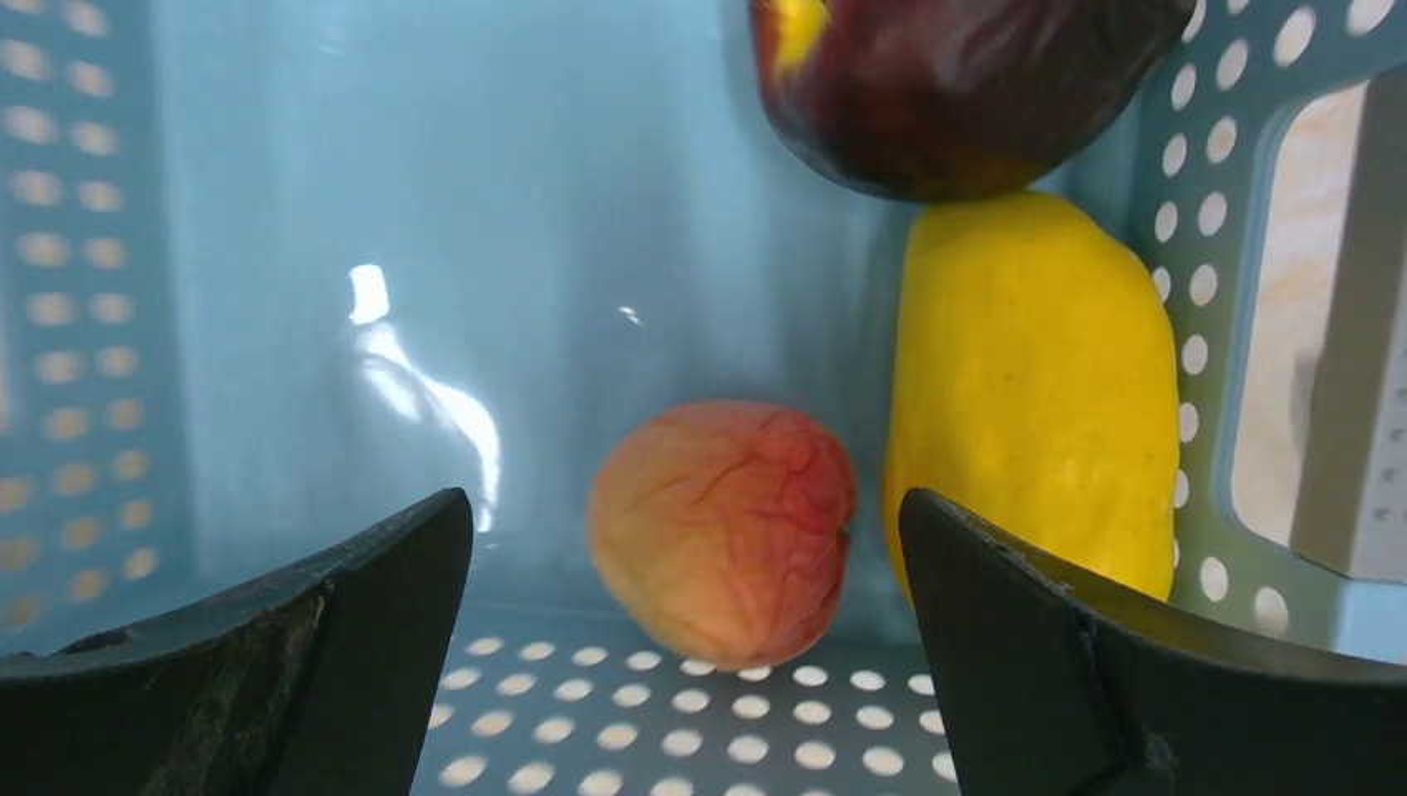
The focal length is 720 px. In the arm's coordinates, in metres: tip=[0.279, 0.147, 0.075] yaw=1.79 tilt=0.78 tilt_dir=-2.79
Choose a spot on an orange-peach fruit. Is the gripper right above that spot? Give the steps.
Orange-peach fruit: at (725, 528)
Spot straight below the gripper: (689, 494)
Error right in the picture ~ 0.008 m
Error up in the picture ~ -0.006 m
Picture right, in the arm's axes = (cos(yaw), sin(yaw)) = (cos(1.79), sin(1.79)) = (-0.217, 0.976)
Picture up, in the arm's axes = (-sin(yaw), cos(yaw)) = (-0.976, -0.217)
Move = error right * picture right + error up * picture up = 0.008 * (-0.217, 0.976) + (-0.006) * (-0.976, -0.217) = (0.004, 0.009) m
Goal = tip + move = (0.279, 0.147) + (0.004, 0.009) = (0.283, 0.156) m
Length of the move = sqrt(0.004**2 + 0.009**2) = 0.010 m
Lined up (within 0.02 m)? 0.010 < 0.02, so yes
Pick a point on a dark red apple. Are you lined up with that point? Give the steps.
Dark red apple: at (954, 83)
Spot straight below the gripper: (689, 494)
Error right in the picture ~ 0.050 m
Error up in the picture ~ 0.081 m
Picture right, in the arm's axes = (cos(yaw), sin(yaw)) = (cos(1.79), sin(1.79)) = (-0.217, 0.976)
Picture up, in the arm's axes = (-sin(yaw), cos(yaw)) = (-0.976, -0.217)
Move = error right * picture right + error up * picture up = 0.050 * (-0.217, 0.976) + 0.081 * (-0.976, -0.217) = (-0.090, 0.031) m
Goal = tip + move = (0.279, 0.147) + (-0.090, 0.031) = (0.189, 0.178) m
Length of the move = sqrt((-0.090)**2 + 0.031**2) = 0.095 m
Lined up (within 0.02 m)? 0.095 >= 0.02, so no
